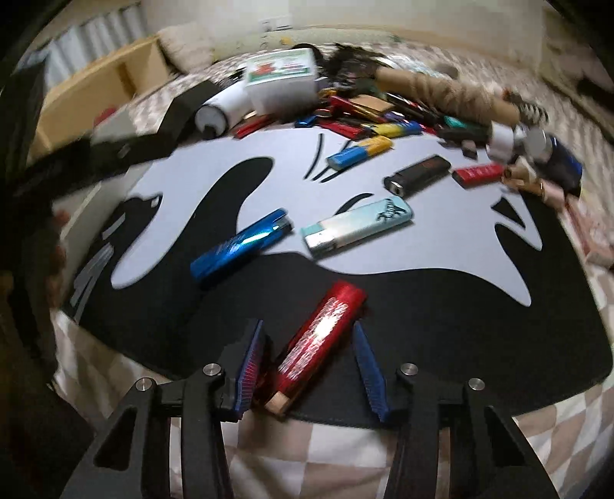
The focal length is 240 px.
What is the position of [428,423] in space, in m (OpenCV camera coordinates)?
(0.032, 0.042, 0.046)

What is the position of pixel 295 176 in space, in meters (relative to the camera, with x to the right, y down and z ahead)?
(-0.013, -0.081, 0.210)

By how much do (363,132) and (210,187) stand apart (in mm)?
181

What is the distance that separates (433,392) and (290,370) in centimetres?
6.7

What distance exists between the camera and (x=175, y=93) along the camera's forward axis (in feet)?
1.862

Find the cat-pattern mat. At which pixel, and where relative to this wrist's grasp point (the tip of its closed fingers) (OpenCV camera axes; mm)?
(480, 307), offset (107, -9, -9)

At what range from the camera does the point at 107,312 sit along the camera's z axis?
0.497 ft

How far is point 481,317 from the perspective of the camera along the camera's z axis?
4.59 inches

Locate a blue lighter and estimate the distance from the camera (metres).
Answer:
[240, 244], 0.159 metres

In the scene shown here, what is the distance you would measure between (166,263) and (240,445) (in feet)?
0.490

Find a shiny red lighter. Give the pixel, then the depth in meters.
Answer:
(322, 338), 0.111 meters

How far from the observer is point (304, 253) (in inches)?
6.32

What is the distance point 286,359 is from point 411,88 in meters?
0.329

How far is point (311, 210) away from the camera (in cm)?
18.3

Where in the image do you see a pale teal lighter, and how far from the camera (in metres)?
[357, 227], 0.154 metres

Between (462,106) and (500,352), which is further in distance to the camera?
(462,106)

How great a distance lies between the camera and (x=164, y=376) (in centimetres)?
11.9

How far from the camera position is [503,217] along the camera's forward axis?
0.511 feet

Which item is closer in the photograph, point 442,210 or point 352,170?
point 442,210

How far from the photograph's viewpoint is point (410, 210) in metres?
0.157

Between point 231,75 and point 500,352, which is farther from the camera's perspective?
point 231,75
